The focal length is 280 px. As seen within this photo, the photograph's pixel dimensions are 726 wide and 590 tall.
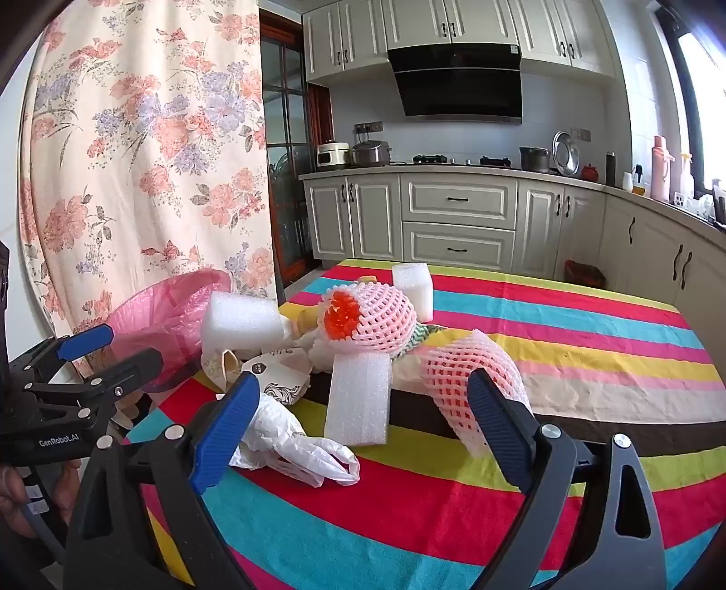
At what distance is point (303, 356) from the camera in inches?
11.95

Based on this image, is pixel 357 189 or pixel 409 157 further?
pixel 409 157

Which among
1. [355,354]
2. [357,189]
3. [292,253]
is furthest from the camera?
[292,253]

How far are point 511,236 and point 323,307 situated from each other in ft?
5.310

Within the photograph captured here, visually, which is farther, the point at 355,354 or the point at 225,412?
the point at 355,354

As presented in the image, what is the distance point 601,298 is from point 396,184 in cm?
153.1

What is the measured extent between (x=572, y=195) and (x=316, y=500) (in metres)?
1.819

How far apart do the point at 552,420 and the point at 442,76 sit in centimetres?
211.8

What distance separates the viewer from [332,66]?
1.604 m

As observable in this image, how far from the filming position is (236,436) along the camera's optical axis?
8.3cm

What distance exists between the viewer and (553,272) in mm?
1487

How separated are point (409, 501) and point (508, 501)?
3.20 inches

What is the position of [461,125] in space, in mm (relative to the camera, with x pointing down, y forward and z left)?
(-1341, 1759, -746)

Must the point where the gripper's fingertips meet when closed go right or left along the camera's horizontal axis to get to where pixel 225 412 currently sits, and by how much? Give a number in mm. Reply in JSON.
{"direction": "left", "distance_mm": 48}

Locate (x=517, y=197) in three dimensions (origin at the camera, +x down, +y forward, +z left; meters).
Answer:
(-0.609, 1.404, -0.914)

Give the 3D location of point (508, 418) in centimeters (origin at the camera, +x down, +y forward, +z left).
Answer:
(3.8, 7.5, -4.6)

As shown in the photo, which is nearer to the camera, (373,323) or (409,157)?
(373,323)

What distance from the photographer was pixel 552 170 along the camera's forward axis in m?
1.320

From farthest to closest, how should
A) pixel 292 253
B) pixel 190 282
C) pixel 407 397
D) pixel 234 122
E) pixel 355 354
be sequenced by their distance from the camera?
pixel 292 253 → pixel 234 122 → pixel 190 282 → pixel 407 397 → pixel 355 354

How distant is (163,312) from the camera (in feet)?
1.525

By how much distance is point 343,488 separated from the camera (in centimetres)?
19.0

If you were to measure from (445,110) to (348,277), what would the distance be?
1880mm

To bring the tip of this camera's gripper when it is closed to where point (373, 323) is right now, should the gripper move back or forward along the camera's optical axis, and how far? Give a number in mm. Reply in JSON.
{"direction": "forward", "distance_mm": 118}

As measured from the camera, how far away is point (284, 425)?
0.665ft

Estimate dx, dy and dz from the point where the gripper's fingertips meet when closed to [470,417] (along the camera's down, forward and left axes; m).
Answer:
(0.056, 0.066, -0.082)

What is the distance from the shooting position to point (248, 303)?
11.32 inches

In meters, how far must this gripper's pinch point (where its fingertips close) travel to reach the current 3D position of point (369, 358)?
0.121
